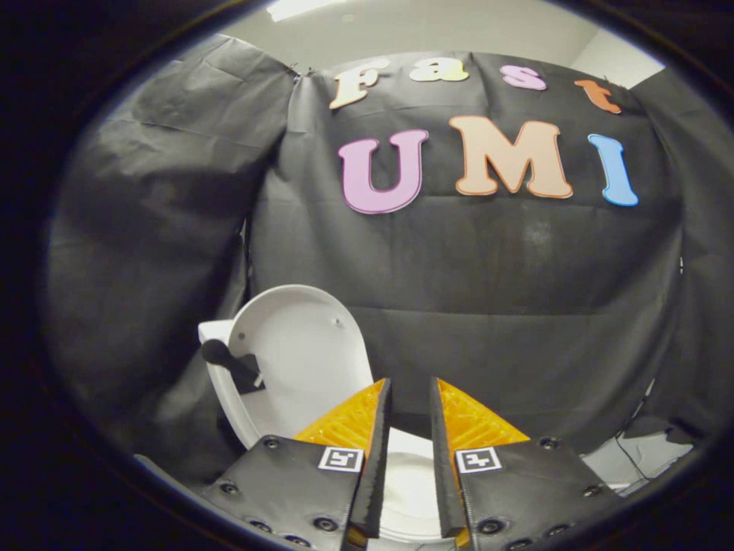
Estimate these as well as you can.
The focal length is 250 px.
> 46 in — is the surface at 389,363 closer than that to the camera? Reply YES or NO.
YES
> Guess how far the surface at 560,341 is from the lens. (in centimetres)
53.0 cm.
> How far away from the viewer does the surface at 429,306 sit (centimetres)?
67.5 cm or so.
